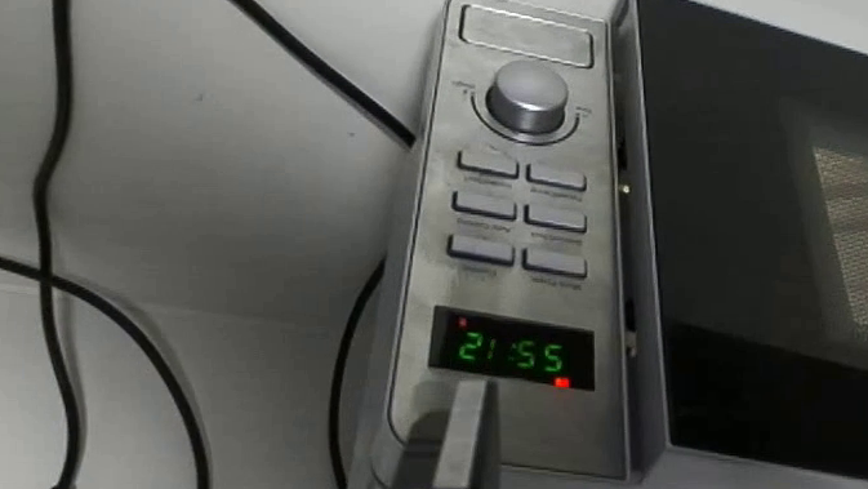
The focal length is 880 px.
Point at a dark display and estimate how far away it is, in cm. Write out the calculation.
Location: (485, 343)
Edge pixels: (433, 335), (593, 362)
Size in the image = √((593 − 433)² + (362 − 335)²) = 162 px
Actual size ≈ 5.4 cm
Depth = focal length × actual size / size in the image = 880 × 5.4 / 162 = 29.3 cm
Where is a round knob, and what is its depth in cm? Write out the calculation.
Location: (530, 92)
Edge pixels: (490, 89), (565, 104)
Size in the image = √((565 − 490)² + (104 − 89)²) = 76 px
Actual size ≈ 3.1 cm
Depth = focal length × actual size / size in the image = 880 × 3.1 / 76 = 35.9 cm
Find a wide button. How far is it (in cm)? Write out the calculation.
Location: (485, 250)
Edge pixels: (448, 245), (513, 255)
Size in the image = √((513 − 448)² + (255 − 245)²) = 66 px
Actual size ≈ 2.3 cm
Depth = focal length × actual size / size in the image = 880 × 2.3 / 66 = 30.7 cm
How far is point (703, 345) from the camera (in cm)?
28.5
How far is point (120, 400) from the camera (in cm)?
56.4
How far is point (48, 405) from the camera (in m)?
0.55
